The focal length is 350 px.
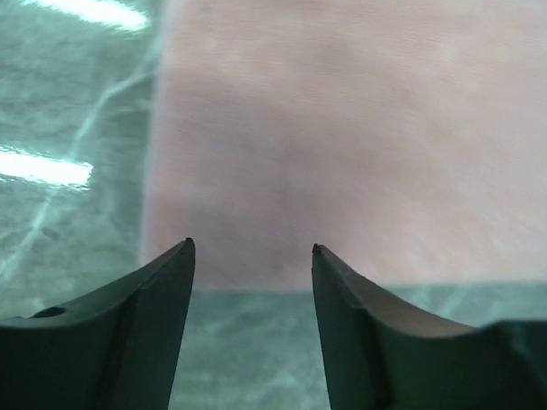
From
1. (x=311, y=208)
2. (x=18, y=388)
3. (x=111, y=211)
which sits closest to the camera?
(x=18, y=388)

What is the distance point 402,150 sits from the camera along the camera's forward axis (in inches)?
8.64

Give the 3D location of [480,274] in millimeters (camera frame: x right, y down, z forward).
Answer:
(163, 55, 277)

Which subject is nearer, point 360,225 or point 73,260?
point 73,260

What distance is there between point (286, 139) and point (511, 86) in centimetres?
15.6

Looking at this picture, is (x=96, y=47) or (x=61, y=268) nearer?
(x=96, y=47)

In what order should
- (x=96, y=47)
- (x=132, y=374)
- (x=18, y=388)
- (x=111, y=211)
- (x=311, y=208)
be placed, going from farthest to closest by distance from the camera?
(x=311, y=208) → (x=111, y=211) → (x=96, y=47) → (x=132, y=374) → (x=18, y=388)

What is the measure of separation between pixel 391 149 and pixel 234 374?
0.592 ft

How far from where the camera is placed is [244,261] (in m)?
0.211

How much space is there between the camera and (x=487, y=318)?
0.307 m

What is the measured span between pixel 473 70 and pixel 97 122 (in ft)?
0.707

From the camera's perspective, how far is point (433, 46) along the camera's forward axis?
7.90 inches

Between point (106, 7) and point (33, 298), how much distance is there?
147 millimetres

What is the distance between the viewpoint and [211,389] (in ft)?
0.771

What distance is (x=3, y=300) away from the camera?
0.173 meters

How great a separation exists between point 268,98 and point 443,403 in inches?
6.39

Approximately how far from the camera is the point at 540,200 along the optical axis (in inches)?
10.77

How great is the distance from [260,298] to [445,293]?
0.511 feet

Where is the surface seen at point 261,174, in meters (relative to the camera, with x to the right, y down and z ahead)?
(-0.007, -0.017, 0.196)

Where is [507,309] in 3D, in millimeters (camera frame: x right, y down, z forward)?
(208, 93, 312)

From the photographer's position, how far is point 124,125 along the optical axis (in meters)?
0.166

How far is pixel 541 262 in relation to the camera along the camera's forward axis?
297 millimetres

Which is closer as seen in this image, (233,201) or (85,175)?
(85,175)
